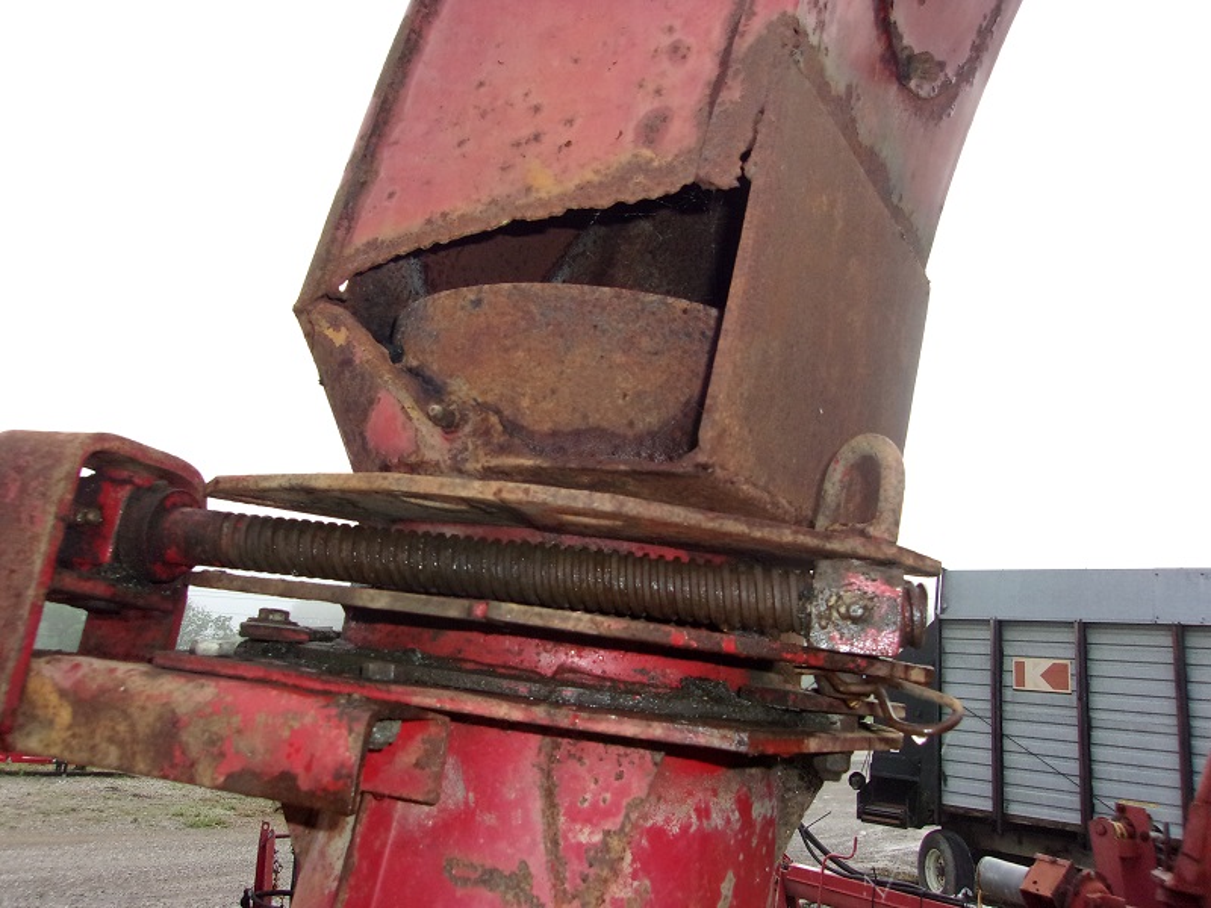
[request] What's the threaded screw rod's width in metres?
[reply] 0.028 m
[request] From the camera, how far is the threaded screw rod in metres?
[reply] 0.688 m
